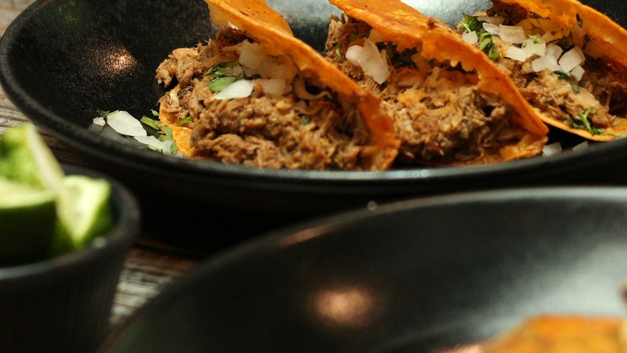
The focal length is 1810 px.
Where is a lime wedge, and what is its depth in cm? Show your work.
Location: (83, 212)
Edges: (68, 250), (96, 177)
Apparent span = √((96 - 68)² + (250 - 177)²) = 78 px
Actual span ≈ 2.5 cm
Depth = focal length × actual span / apparent span = 1810 × 2.5 / 78 = 58.0 cm
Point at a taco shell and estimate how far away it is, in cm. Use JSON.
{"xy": [300, 55], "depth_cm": 69.4}
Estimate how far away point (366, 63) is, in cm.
73.6
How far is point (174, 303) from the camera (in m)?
0.552
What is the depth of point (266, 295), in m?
0.566
